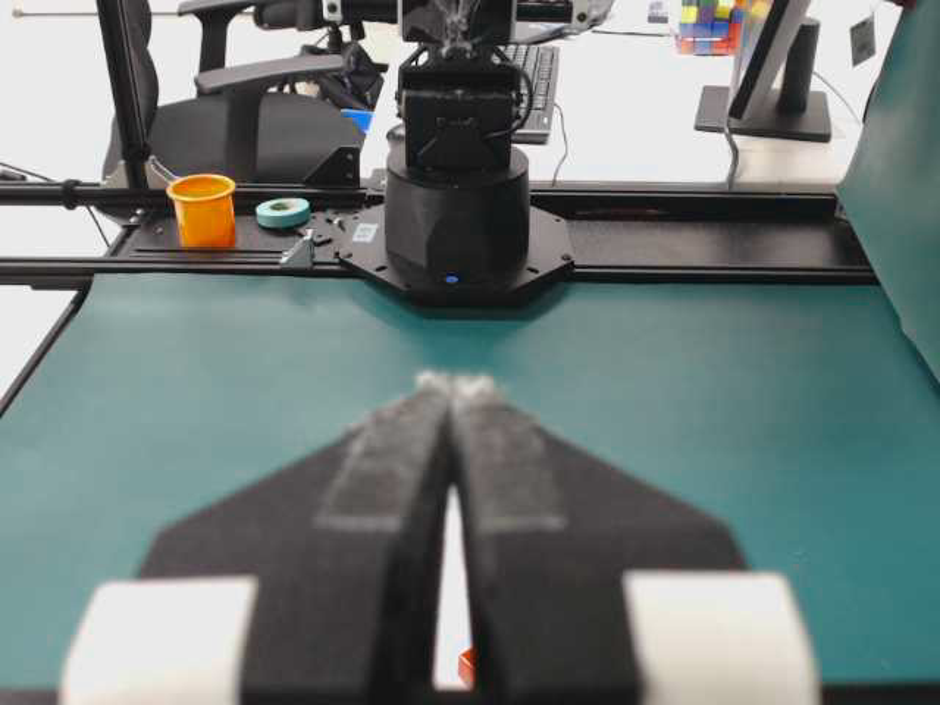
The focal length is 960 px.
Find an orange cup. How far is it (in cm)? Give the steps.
Pixel: (203, 207)
Endpoints: (175, 211), (234, 211)
Apparent size = 234 - 175 = 59 px
Physical size: about 5.1 cm
Distance = focal length * physical size / apparent size = 960 * 5.1 / 59 = 83.0 cm
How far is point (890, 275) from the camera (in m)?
0.77
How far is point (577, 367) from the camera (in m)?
0.72
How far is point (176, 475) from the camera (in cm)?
59.1
